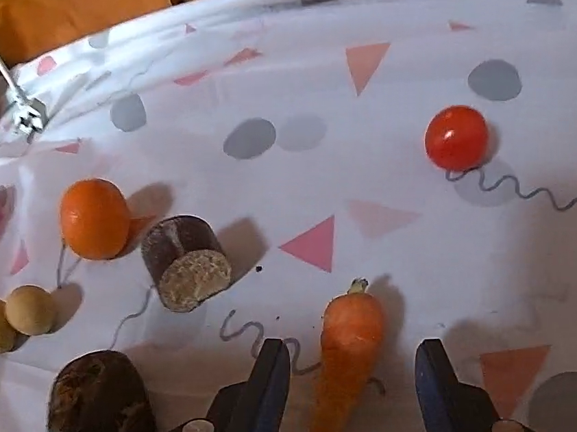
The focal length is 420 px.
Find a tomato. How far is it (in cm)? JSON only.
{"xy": [457, 137], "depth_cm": 17.6}
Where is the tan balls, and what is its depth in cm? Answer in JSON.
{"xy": [18, 318], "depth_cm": 15.4}
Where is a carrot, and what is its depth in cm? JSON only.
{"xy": [347, 363], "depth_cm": 13.0}
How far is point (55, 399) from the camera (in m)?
0.118
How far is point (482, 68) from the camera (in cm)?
21.4
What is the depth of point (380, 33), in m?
0.275
